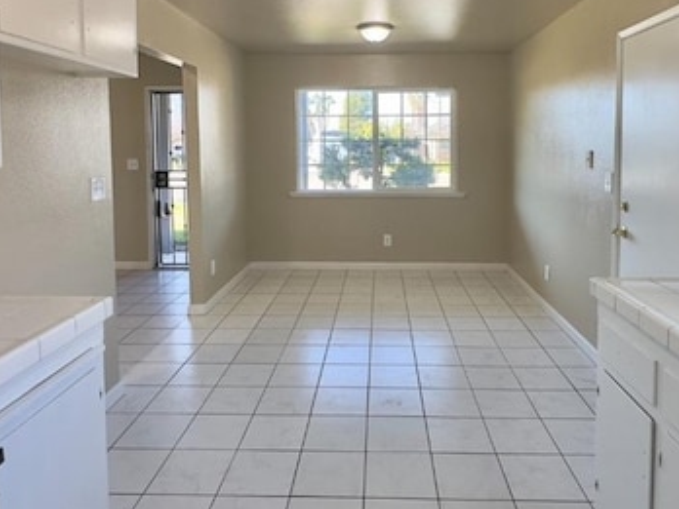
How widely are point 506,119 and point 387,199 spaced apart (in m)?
1.59

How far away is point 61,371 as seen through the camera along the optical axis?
66.1 inches

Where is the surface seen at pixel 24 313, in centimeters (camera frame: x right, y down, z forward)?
(-92, 16, 176)

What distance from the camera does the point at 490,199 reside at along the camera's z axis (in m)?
6.18

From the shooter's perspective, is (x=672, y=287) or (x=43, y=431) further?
(x=672, y=287)

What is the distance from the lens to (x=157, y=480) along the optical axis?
104 inches

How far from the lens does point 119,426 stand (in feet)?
10.3

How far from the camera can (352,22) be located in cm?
434

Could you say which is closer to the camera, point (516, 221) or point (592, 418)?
point (592, 418)

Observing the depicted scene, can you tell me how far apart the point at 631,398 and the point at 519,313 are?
3.07 m

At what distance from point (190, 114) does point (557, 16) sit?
3.03 metres

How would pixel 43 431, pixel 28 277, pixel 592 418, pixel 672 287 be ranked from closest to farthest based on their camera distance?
pixel 43 431 → pixel 672 287 → pixel 28 277 → pixel 592 418

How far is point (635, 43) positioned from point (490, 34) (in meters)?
2.18

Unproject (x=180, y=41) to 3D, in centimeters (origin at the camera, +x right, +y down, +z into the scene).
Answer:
(-117, -159, 407)

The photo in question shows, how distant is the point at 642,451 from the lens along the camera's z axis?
174 centimetres

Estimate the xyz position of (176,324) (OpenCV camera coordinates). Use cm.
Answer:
(-128, 52, 472)

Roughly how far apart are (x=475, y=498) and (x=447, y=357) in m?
1.50

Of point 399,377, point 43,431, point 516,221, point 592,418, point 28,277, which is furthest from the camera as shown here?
point 516,221

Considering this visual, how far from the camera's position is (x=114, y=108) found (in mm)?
6312

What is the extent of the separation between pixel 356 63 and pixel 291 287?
2490 mm

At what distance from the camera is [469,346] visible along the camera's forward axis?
162 inches

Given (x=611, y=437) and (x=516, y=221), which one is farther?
(x=516, y=221)

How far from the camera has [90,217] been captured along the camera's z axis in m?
3.07
